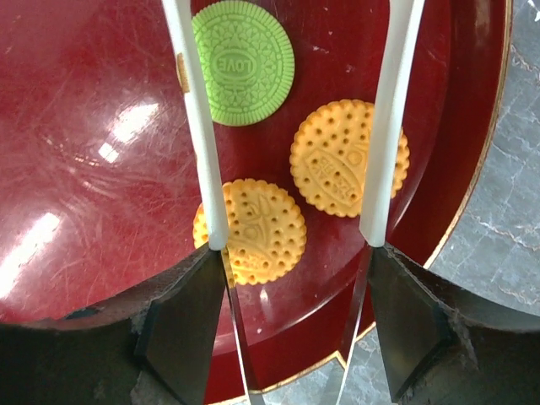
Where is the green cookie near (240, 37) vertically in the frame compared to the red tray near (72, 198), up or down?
up
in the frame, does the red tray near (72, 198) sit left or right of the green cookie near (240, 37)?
left
